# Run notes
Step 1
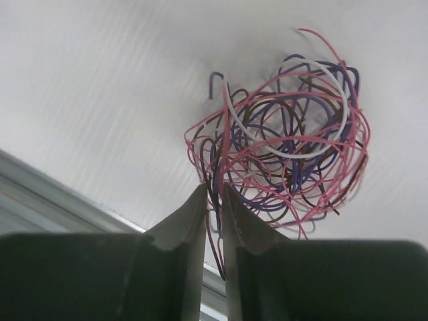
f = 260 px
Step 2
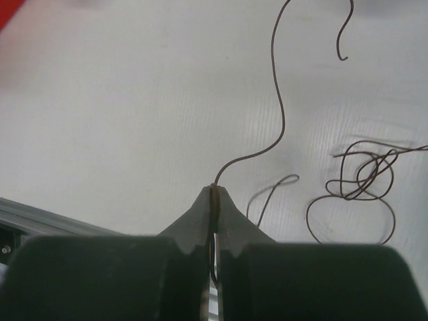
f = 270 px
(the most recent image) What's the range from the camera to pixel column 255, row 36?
Around 322 millimeters.
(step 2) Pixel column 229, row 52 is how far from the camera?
Roughly 332 millimeters.
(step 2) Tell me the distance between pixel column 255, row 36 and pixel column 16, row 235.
~497 millimeters
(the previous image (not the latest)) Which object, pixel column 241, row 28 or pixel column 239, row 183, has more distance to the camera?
Pixel column 239, row 183.
